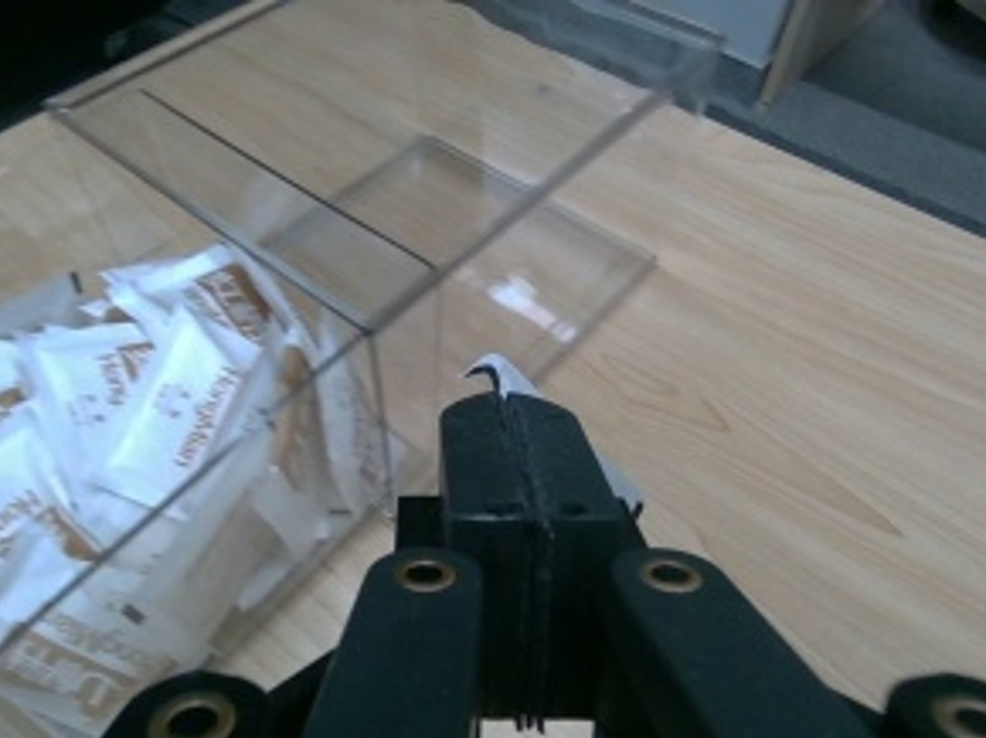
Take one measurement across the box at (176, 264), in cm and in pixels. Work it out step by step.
True size: about 17.5 cm
Endpoints: (65, 100), (352, 525)
Size in the image = sqrt((352 - 65)^2 + (525 - 100)^2) = 513 px
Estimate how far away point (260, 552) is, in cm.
23.2
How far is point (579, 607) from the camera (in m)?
0.081
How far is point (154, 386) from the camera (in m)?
0.235
